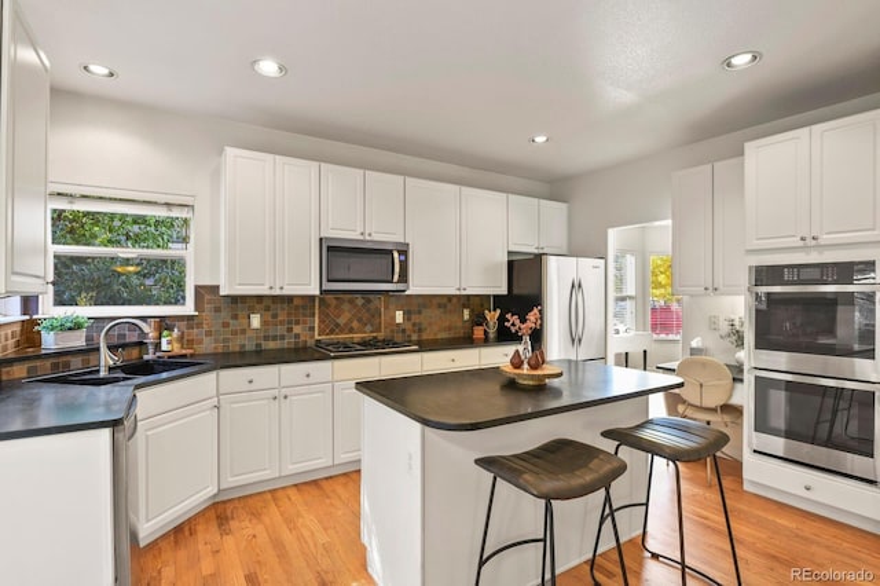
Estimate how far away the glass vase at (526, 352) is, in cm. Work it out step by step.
Opposite edges: (524, 335), (527, 368)
Physical size ≈ 17.6 cm
Apparent size = √((527 − 524)² + (368 − 335)²) = 33 px
Focal length ≈ 450 px
Depth = focal length × physical size ÷ apparent size = 450 × 17.6 ÷ 33 = 240.0 cm
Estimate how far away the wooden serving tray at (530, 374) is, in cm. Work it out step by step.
Opposite edges: (502, 373), (563, 373)
Physical size ≈ 29.5 cm
Apparent size = 563 − 502 = 61 px
Depth = focal length × physical size ÷ apparent size = 450 × 29.5 ÷ 61 = 217.6 cm
